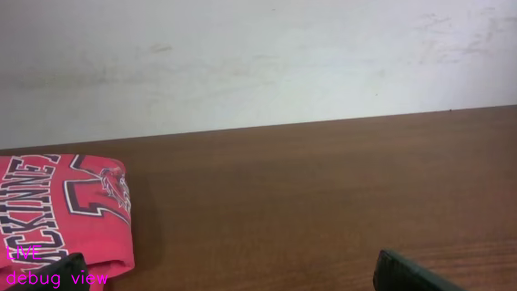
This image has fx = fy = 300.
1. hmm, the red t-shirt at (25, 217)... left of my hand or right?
left
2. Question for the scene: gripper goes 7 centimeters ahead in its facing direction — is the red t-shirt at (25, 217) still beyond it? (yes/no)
yes
